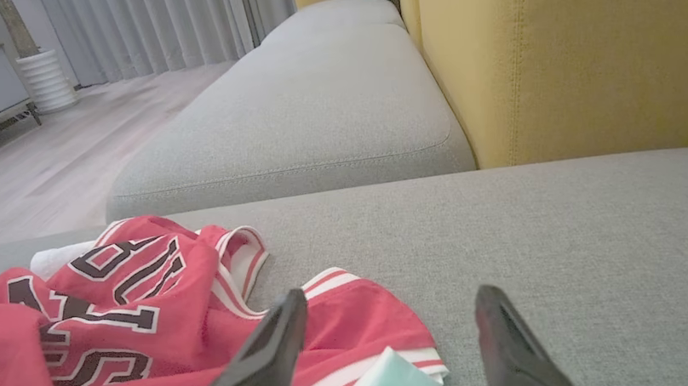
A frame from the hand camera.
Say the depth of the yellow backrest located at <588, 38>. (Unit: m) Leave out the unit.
0.445
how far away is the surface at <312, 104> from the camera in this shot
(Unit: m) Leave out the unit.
0.729
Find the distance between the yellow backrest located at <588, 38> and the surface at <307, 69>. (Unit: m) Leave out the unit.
0.632
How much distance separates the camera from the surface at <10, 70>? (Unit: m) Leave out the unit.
2.793
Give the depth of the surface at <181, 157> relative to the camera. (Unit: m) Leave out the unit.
0.662
